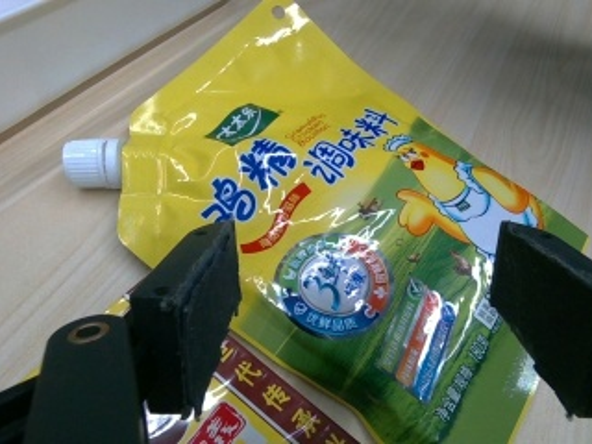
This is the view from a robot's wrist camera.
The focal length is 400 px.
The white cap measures two centimetres across.
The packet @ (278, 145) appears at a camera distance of eighteen centimetres.
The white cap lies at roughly sixteen centimetres from the camera.
